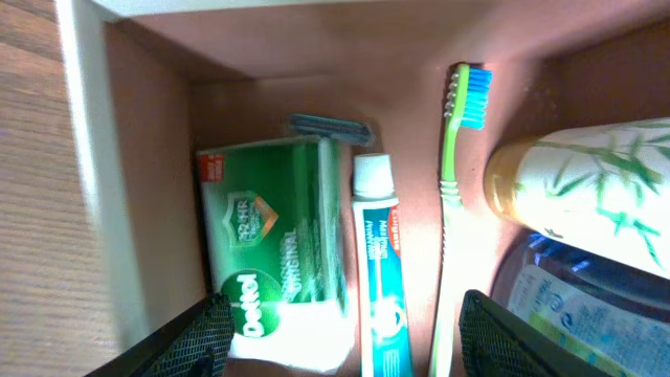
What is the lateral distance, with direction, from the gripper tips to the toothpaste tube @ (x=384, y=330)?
Around 0.025 metres right.
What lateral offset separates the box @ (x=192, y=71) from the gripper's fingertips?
It's 0.054 metres left.
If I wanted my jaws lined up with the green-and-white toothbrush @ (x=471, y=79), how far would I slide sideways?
It's 0.068 metres right.
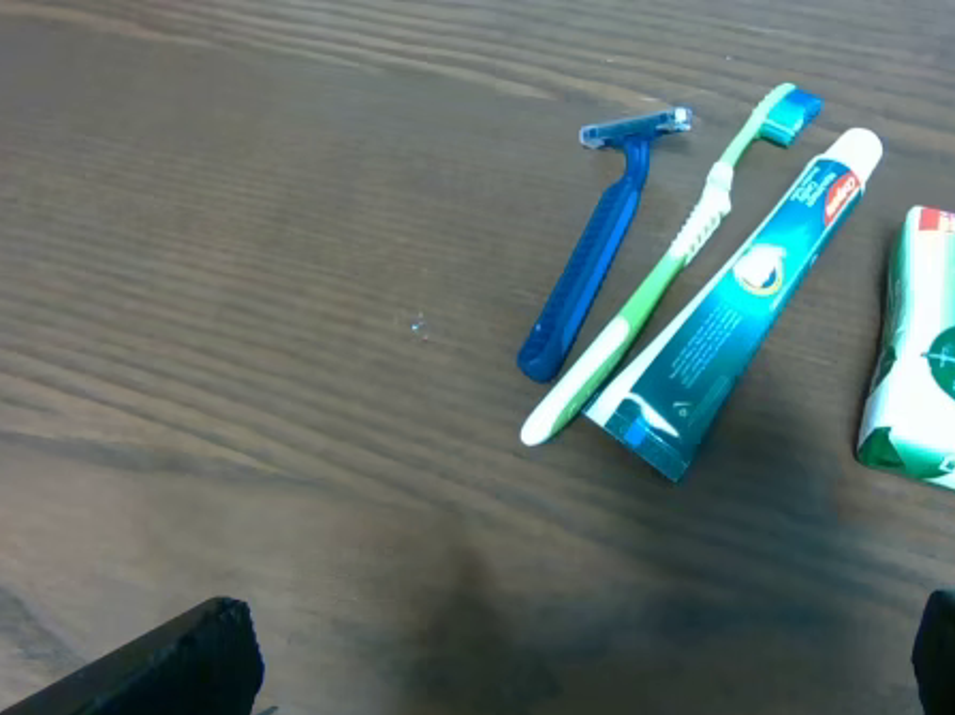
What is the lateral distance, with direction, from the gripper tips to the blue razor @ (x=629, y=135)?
Around 0.024 metres right.
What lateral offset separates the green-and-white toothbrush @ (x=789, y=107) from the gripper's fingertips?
It's 0.085 metres right.
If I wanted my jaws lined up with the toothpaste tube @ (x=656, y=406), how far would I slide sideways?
It's 0.026 metres right.
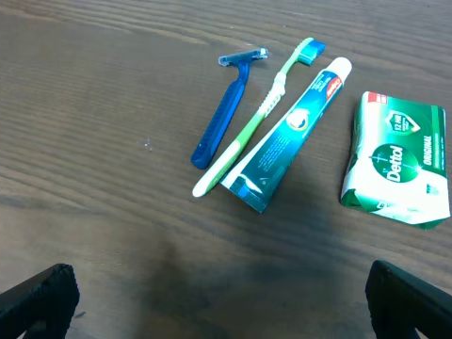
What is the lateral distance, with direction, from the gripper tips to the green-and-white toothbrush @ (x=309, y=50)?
Around 0.084 metres right.
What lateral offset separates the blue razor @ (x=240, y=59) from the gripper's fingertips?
It's 0.024 metres right.
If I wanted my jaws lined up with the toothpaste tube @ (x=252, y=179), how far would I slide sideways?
It's 0.026 metres right.
